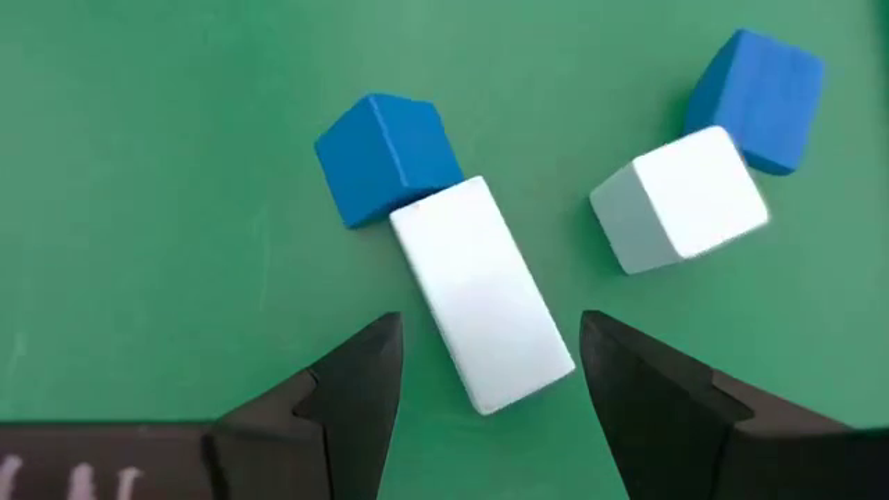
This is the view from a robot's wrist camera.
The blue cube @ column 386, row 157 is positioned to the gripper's left.
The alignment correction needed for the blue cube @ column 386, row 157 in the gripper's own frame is 3 cm left and 4 cm up.
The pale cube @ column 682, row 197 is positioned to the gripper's right.
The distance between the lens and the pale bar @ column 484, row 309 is 12 cm.
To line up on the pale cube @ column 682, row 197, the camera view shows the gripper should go up.
